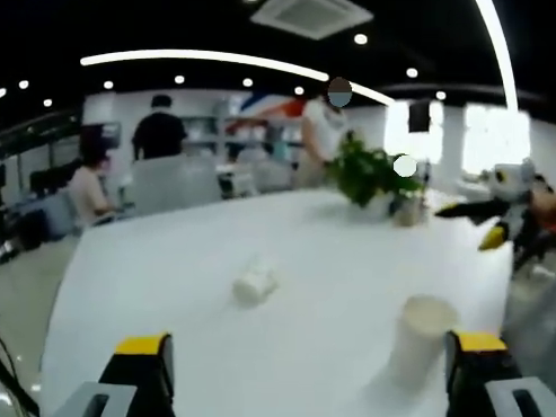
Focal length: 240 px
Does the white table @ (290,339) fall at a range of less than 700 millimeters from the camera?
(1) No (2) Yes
2
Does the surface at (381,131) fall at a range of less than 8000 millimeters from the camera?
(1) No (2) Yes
2
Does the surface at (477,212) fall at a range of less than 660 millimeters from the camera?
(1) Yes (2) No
1
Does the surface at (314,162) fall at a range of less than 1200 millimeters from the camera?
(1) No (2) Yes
1
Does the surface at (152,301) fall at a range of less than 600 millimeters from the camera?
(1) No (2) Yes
2
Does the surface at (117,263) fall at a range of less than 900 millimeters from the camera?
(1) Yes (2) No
1
